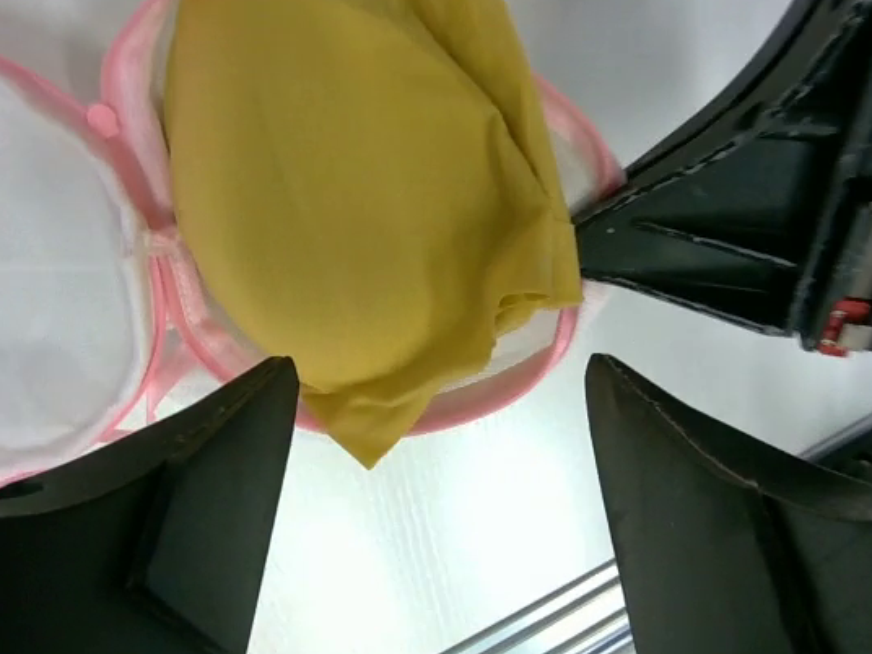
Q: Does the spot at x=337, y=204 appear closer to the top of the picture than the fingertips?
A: Yes.
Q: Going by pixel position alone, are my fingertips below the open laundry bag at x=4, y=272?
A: Yes.
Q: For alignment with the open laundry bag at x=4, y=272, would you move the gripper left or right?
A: Left.
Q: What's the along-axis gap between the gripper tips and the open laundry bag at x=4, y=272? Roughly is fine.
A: 0.06 m.
